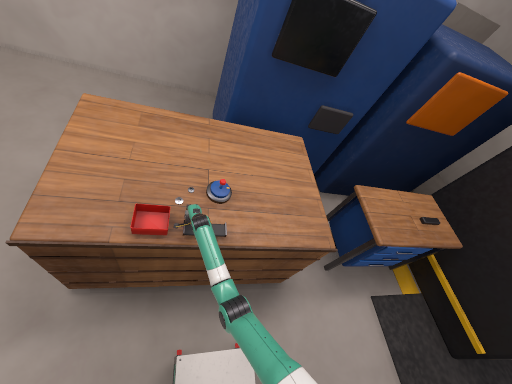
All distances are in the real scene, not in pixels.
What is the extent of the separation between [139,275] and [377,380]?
2.06 meters

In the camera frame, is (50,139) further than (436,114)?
Yes

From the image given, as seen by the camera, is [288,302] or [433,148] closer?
[288,302]

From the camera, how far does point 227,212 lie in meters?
1.35

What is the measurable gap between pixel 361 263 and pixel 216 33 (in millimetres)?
2890

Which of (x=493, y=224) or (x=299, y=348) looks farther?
(x=493, y=224)

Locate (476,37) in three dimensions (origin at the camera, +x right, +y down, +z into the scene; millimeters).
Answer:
(2822, -1977, 3003)

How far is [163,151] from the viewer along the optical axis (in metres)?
1.44

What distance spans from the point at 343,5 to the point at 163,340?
2.44m

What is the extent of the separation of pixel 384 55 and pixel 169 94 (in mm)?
2457

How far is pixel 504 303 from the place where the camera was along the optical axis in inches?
75.87

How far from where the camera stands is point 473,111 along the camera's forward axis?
2.01 m

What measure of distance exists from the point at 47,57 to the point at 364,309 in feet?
14.33

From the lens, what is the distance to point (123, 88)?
2.82 m

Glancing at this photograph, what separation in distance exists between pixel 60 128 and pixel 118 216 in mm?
1794

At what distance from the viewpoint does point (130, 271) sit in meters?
1.38

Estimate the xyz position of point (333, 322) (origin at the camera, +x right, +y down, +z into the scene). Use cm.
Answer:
(68.5, 115.3, 207.4)

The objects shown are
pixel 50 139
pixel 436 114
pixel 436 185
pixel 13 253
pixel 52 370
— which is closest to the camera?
pixel 52 370

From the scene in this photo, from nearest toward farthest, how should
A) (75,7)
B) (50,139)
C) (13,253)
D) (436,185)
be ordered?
1. (13,253)
2. (50,139)
3. (75,7)
4. (436,185)

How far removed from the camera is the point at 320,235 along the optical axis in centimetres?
147.8

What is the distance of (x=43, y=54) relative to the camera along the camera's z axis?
8.738 ft

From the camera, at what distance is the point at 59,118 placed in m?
2.30

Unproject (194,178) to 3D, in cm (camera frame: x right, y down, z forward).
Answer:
(-36.7, -8.1, 140.1)
